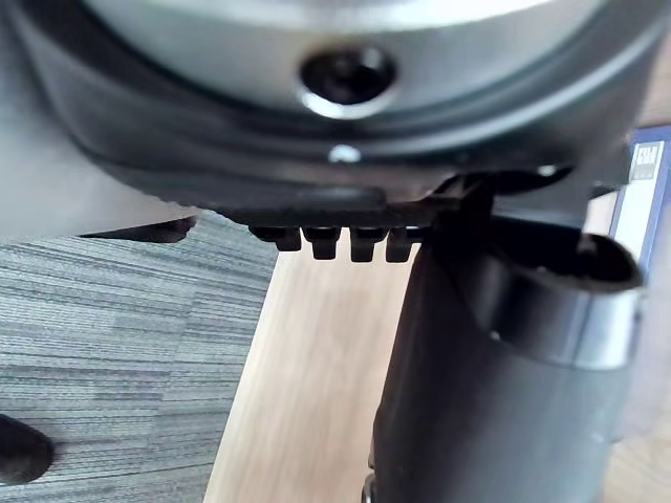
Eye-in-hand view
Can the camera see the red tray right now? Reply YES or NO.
NO

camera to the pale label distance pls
Approximately 11.5 inches

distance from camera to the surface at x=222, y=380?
Approximately 22.1 inches

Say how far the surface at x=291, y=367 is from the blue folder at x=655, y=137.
Approximately 22.3 inches

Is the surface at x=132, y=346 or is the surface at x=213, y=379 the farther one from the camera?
The surface at x=213, y=379

